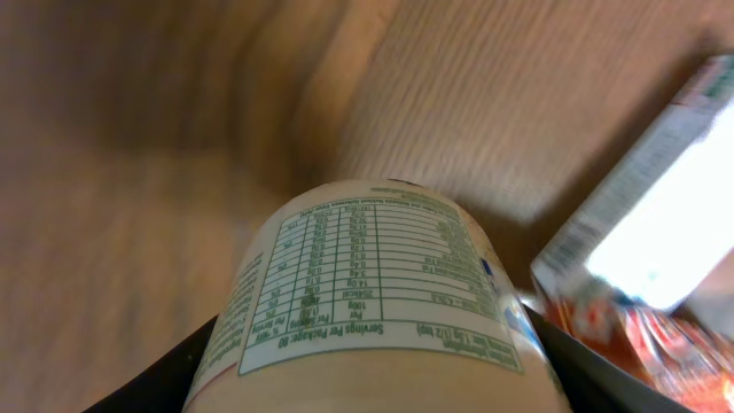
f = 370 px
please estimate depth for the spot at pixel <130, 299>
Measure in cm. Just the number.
16.2
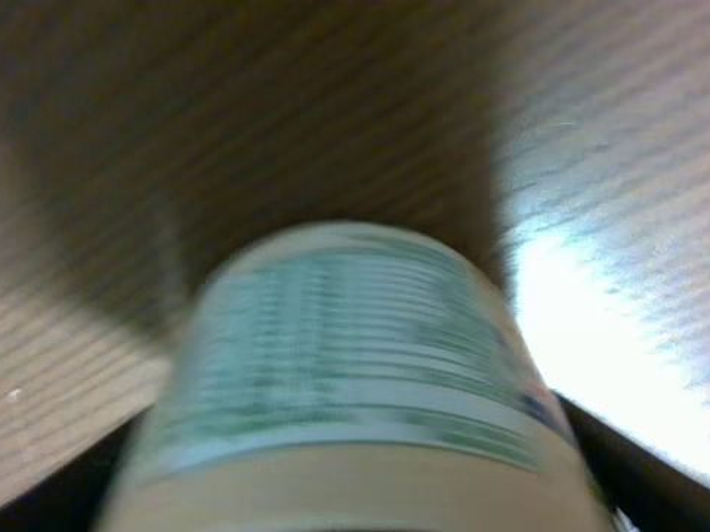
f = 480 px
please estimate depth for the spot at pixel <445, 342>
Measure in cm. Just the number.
6.7
